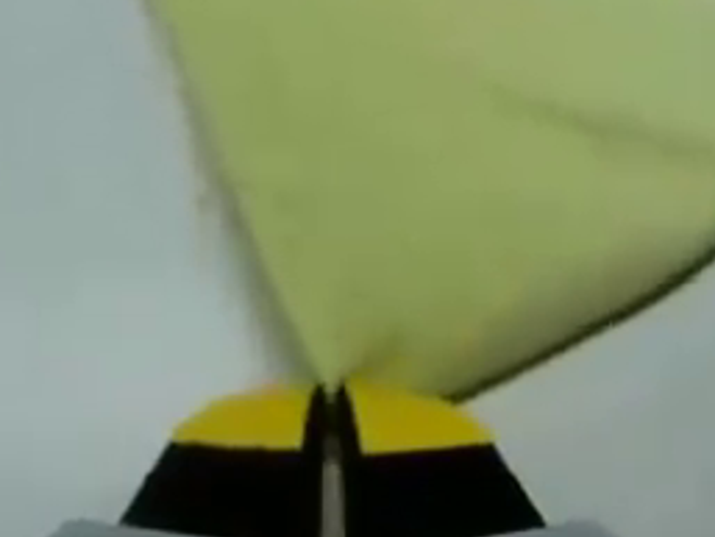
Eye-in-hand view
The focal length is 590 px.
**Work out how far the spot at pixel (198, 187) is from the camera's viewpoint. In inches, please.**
The spot at pixel (198, 187) sits about 6.3 in away.

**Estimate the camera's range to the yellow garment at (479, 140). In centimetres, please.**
Maybe 17.7 cm.

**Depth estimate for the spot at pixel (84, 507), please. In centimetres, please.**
About 11.4 cm from the camera.

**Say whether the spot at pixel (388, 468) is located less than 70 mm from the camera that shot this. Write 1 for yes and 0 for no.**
0

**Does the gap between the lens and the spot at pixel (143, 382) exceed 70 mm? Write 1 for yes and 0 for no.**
1

